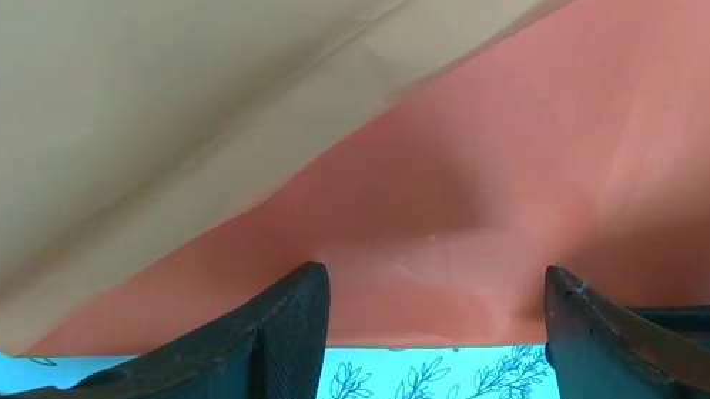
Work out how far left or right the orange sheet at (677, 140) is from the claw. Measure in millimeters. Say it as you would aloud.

Right eighty-three millimetres

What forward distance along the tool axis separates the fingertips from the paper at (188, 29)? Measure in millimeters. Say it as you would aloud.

Twenty-eight millimetres

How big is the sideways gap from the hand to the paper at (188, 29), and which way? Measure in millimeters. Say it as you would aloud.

Left fifty-six millimetres

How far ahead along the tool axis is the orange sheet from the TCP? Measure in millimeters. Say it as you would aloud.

Fifty-eight millimetres

